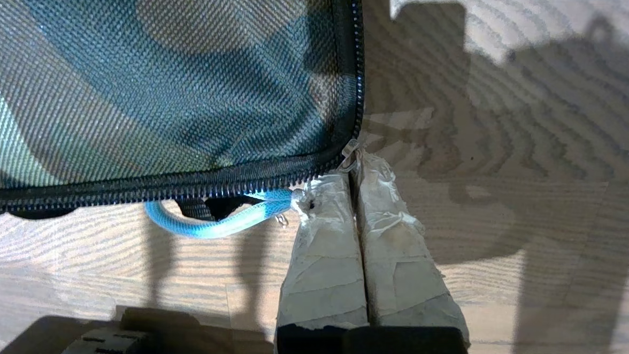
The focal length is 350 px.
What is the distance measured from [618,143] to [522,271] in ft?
0.448

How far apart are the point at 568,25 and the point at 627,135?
0.104 meters

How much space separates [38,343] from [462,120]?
526 millimetres

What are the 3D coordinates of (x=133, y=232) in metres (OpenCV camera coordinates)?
(-0.177, 0.054, 0.339)

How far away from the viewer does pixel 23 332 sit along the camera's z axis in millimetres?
404

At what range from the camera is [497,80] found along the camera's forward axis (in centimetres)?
26.3

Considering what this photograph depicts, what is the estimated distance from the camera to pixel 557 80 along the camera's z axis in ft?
0.851

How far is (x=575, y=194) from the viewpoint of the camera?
290 mm

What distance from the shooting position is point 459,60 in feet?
0.852

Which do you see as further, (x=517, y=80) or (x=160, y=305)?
(x=160, y=305)

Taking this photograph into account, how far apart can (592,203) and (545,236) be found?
0.154 ft

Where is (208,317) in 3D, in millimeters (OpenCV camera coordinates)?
(-115, 153, 375)

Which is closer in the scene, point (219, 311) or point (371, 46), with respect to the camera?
point (371, 46)

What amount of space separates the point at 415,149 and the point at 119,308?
35.6 cm

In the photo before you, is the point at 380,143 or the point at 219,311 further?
the point at 219,311

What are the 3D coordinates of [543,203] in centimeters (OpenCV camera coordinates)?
(20.1, 2.3, 29.6)

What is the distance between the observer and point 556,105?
0.266m

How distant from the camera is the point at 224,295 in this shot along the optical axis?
1.187 ft

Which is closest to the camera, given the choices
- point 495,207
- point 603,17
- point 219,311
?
point 603,17

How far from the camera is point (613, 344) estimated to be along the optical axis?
0.349 metres

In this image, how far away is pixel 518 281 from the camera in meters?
0.329

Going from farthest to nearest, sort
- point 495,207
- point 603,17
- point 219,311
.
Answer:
point 219,311 → point 495,207 → point 603,17

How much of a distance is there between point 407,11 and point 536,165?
0.543 ft
